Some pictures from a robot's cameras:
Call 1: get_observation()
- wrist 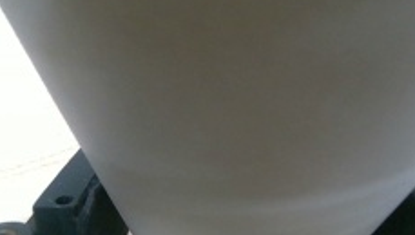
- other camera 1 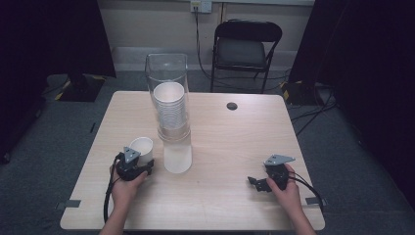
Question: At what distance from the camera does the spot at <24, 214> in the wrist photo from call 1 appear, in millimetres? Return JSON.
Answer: {"answer_mm": 120}

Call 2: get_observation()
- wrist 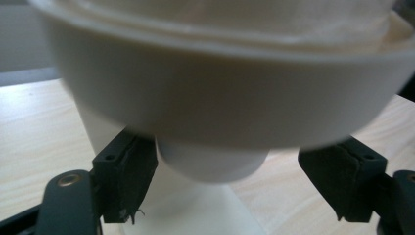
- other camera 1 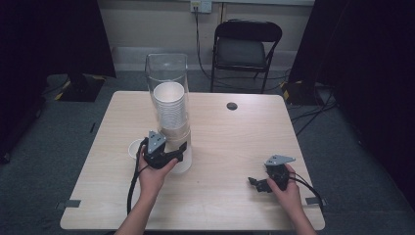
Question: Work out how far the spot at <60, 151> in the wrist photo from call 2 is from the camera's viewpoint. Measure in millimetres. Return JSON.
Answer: {"answer_mm": 246}

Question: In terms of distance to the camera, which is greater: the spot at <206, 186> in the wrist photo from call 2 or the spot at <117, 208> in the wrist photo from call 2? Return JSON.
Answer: {"answer": "spot at <206, 186> in the wrist photo from call 2"}

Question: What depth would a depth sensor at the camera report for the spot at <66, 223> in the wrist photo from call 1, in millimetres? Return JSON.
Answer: {"answer_mm": 66}

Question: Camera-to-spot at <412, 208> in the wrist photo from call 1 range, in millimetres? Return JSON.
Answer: {"answer_mm": 73}

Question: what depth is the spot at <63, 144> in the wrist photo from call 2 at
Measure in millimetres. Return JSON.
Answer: {"answer_mm": 256}

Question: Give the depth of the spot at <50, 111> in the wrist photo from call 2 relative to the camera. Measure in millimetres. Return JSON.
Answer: {"answer_mm": 304}

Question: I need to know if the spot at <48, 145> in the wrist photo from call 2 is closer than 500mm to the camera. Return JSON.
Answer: {"answer": true}

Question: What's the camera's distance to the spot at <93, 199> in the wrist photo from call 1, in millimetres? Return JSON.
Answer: {"answer_mm": 71}

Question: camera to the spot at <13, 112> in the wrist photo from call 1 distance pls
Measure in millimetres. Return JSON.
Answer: {"answer_mm": 149}

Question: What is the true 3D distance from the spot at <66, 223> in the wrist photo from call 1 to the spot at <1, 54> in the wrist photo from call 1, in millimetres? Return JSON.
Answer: {"answer_mm": 133}

